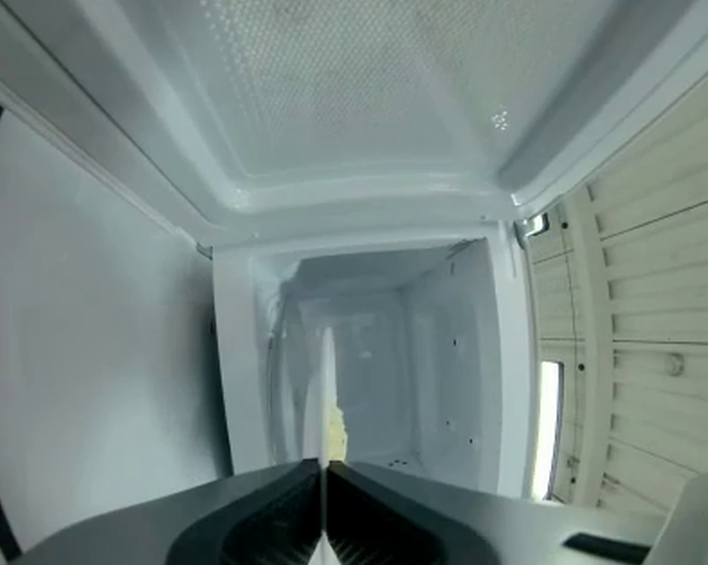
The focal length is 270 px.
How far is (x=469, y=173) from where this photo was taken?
14.2 centimetres

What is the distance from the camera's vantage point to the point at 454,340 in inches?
11.86

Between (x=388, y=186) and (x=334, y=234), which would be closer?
(x=388, y=186)

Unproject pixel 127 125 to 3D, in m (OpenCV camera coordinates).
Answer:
(-0.076, -0.059, 0.072)

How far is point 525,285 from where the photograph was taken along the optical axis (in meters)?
0.19

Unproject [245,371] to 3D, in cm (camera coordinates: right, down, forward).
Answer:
(-7.3, 6.0, 16.8)

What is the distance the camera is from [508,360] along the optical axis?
178 mm

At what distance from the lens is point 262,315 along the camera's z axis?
0.19 meters

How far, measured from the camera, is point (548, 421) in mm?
1685

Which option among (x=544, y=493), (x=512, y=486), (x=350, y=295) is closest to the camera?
(x=512, y=486)

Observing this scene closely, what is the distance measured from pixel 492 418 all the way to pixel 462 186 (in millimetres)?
163

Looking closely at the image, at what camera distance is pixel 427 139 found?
12.0cm

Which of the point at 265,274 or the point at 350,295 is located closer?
the point at 265,274

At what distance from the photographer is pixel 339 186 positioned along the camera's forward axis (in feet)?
0.47

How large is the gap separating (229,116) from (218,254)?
0.363ft

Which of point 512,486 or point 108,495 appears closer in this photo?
point 108,495

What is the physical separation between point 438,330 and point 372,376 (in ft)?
0.48

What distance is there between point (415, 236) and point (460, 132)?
84mm

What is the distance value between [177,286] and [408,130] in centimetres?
16.3

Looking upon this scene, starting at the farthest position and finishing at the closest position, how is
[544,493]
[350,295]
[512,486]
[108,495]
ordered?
[544,493]
[350,295]
[512,486]
[108,495]

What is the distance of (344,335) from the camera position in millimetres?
428

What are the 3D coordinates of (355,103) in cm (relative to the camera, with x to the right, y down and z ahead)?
(0.2, -6.8, 9.7)

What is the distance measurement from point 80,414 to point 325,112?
6.33 inches
